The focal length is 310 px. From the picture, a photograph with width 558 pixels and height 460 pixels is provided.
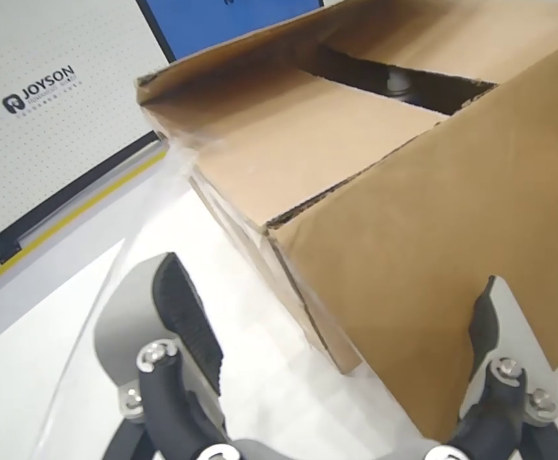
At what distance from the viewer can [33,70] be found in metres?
1.853

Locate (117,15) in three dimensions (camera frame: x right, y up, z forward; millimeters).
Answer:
(-934, 1236, 2016)

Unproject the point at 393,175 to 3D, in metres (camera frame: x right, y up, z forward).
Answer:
(0.045, 0.022, 0.119)

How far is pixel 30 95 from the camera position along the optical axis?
1.879 m

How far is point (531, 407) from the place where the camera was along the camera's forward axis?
6.4 cm

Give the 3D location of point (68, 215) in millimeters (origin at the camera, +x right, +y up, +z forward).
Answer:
(-1278, 84, 2095)

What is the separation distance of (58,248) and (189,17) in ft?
5.516

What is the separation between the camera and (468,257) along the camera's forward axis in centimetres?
11.4

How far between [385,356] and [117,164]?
247.6 cm

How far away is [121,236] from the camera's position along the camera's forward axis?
1763 mm

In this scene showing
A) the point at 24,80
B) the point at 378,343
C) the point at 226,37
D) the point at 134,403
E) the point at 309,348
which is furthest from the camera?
the point at 226,37

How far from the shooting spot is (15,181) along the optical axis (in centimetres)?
194.5

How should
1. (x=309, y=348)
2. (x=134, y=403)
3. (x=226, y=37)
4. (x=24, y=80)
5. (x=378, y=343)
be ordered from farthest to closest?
1. (x=226, y=37)
2. (x=24, y=80)
3. (x=309, y=348)
4. (x=378, y=343)
5. (x=134, y=403)

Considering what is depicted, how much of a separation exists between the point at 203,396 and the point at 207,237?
1.081 feet

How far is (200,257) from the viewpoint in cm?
38.4

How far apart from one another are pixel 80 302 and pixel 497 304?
17.36 inches

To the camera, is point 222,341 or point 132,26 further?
point 132,26

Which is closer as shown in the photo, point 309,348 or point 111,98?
point 309,348

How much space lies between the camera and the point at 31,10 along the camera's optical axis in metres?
1.769

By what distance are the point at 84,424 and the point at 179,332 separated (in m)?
0.275

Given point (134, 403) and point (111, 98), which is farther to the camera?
point (111, 98)

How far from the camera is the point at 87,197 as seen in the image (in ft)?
7.165

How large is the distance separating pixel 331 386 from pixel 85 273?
0.363 m
